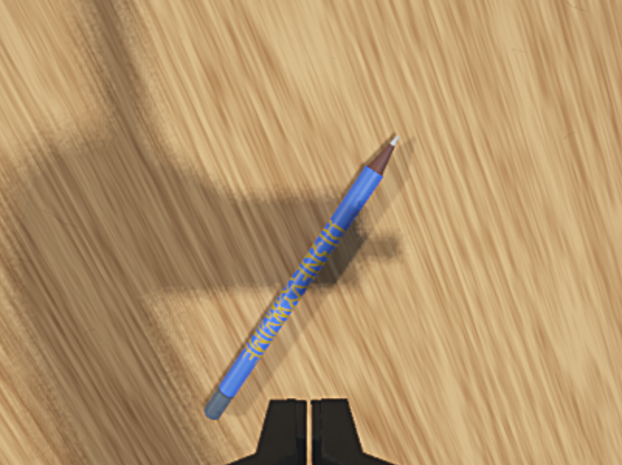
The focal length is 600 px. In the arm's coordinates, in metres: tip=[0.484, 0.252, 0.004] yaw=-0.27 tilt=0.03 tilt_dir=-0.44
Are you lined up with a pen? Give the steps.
Pen: at (300, 282)
Going straight down, the gripper lands at: (301, 296)
Gap right in the image ≈ -0.001 m
Gap up in the image ≈ 0.006 m
Image right, in the arm's axes = (cos(yaw), sin(yaw)) = (cos(-0.27), sin(-0.27)) = (0.964, -0.267)
Image up, in the arm's axes = (-sin(yaw), cos(yaw)) = (0.267, 0.964)
Move = gap right × image right + gap up × image up = -0.001 × (0.964, -0.267) + 0.006 × (0.267, 0.964) = (0.001, 0.006) m
Target = tip + move = (0.484, 0.252) + (0.001, 0.006) = (0.485, 0.258) m
Distance to move = √(0.001² + 0.006²) = 0.006 m
Lined up (within 0.02 m)? 0.006 < 0.02, so yes
